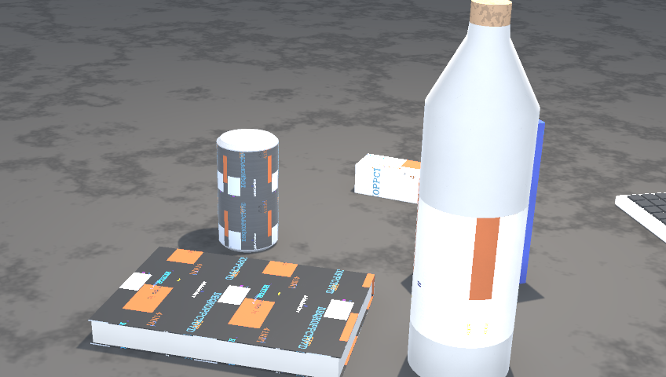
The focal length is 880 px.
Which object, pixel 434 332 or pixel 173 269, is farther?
pixel 173 269

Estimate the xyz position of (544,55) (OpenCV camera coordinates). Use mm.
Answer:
(453, -285, 1878)

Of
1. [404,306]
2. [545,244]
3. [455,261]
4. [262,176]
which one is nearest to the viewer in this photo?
[455,261]

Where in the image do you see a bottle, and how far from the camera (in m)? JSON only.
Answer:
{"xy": [473, 203], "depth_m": 0.663}

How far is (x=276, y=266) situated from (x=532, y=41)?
131.8 cm

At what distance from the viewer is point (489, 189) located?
0.658 meters

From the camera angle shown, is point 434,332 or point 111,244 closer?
point 434,332

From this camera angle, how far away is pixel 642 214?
3.431ft

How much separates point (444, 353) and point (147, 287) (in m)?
0.287

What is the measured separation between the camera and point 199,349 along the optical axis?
751 millimetres

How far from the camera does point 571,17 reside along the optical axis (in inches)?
90.43

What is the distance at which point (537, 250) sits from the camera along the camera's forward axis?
97.5cm

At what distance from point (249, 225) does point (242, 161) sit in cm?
7.3

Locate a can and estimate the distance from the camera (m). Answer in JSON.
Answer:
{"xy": [247, 189], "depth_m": 0.920}

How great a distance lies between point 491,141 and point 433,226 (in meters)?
0.086

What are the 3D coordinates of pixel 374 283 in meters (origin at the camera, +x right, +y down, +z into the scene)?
(0.041, 0.094, 0.862)

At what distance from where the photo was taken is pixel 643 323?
2.735 feet

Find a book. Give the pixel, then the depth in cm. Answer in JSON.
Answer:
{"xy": [238, 312], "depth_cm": 78.2}

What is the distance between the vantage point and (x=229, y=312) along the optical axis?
782mm

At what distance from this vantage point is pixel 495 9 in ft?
2.089
